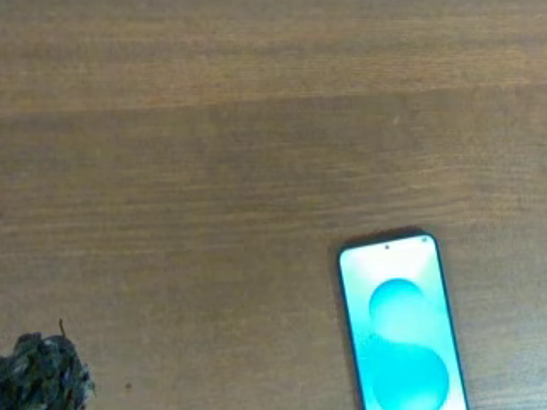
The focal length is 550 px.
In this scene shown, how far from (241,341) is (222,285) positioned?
4.1 centimetres

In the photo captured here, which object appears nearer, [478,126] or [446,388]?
[446,388]

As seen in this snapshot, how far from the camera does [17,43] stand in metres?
0.42

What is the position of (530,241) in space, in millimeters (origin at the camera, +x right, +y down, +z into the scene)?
(201, 29, 408)

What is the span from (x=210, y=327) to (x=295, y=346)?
61mm

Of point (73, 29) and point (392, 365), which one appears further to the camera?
point (73, 29)

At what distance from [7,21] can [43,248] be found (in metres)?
0.17

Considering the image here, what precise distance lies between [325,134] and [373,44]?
0.08m

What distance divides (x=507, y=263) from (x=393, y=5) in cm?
22.2

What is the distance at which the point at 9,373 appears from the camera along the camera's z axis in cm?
8.5

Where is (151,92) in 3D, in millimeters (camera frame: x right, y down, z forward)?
(-87, -83, 415)

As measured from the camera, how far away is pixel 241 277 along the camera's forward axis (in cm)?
40.3

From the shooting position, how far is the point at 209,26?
0.42 metres

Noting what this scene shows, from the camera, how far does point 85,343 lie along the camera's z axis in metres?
0.40

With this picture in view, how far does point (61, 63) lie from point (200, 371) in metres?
0.24

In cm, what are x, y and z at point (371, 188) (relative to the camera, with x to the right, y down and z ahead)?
(7.5, -1.2, 41.0)

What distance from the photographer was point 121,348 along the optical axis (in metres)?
0.40

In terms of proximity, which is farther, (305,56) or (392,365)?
(305,56)

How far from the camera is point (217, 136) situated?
1.353 ft

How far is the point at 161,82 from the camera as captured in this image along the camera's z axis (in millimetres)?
415

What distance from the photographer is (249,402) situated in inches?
15.57
